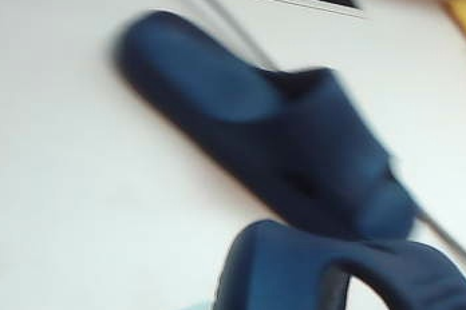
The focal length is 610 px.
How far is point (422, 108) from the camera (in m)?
0.678
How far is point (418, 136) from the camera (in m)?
0.644
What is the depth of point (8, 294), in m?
0.343
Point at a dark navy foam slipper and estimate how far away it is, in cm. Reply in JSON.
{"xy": [285, 131], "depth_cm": 44.2}
